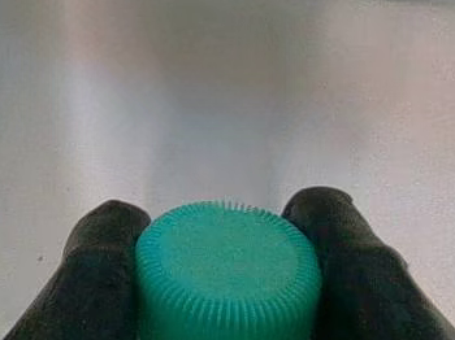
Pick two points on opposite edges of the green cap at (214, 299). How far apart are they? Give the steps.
Actual size ≈ 2.6 cm
Edge pixels: (139, 299), (317, 299)
Apparent size = 317 - 139 = 178 px
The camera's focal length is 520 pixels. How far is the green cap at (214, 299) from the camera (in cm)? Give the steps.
Depth = focal length * actual size / apparent size = 520 * 2.6 / 178 = 7.6 cm
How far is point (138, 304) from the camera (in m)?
0.079
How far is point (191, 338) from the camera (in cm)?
7.4
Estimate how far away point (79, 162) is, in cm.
24.1
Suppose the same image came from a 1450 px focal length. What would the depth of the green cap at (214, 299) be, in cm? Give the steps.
Depth = focal length * actual size / apparent size = 1450 * 2.6 / 178 = 21.2 cm
